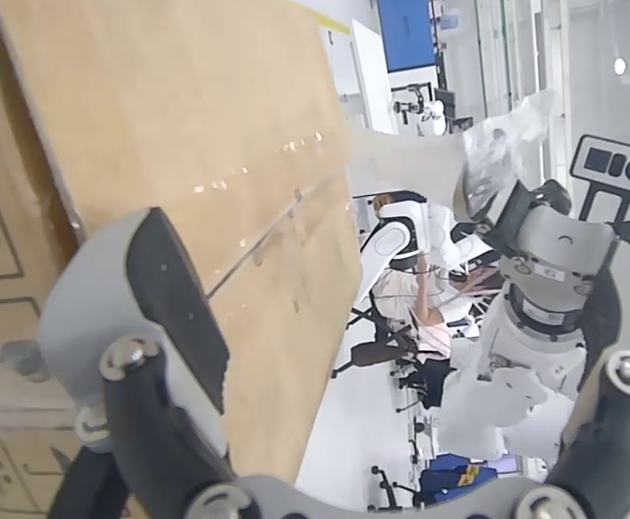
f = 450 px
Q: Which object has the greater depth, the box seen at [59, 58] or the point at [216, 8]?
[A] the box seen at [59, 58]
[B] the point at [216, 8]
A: B
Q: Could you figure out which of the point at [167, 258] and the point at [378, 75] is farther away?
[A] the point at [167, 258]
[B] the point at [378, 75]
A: B
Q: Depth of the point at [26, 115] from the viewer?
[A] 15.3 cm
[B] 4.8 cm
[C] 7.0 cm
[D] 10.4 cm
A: D
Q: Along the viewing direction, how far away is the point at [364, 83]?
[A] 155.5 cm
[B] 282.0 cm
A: A
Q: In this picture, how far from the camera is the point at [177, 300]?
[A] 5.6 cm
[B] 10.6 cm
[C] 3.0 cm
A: B
